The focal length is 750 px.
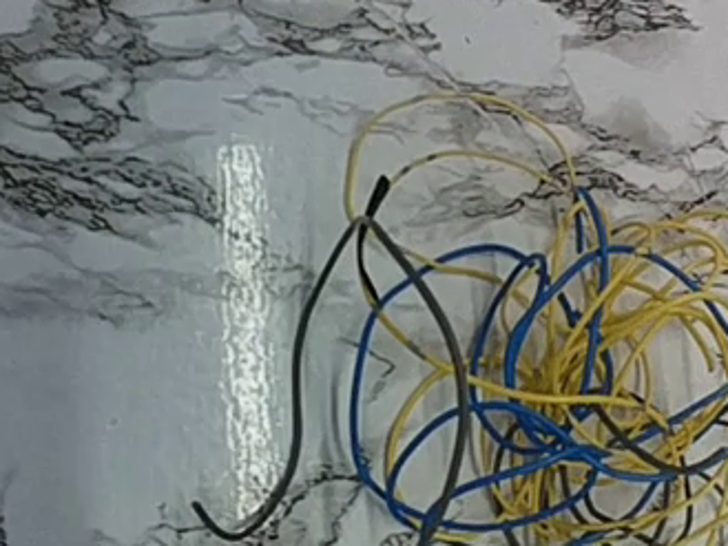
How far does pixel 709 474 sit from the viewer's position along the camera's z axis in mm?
220

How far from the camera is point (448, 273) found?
0.21m

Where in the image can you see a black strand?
(299,357)

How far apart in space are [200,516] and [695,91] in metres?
0.23

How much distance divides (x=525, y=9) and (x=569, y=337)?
117mm

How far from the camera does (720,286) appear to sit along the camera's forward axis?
9.49 inches

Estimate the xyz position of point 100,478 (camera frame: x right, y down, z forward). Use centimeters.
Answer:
(-6.4, 5.1, 17.1)

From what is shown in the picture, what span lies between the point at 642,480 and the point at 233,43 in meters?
0.17

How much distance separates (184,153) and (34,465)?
0.09 metres

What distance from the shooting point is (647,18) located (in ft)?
0.87

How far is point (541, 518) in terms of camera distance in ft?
0.62

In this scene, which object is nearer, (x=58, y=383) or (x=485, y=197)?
(x=58, y=383)

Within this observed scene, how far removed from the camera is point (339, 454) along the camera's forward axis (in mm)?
190

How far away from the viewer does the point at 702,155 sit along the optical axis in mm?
254

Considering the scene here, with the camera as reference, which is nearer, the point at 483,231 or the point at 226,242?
the point at 226,242

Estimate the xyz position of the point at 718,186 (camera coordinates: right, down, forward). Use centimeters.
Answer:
(13.0, -3.1, 25.3)

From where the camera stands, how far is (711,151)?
0.26 meters

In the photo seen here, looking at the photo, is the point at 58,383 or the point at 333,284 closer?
the point at 58,383
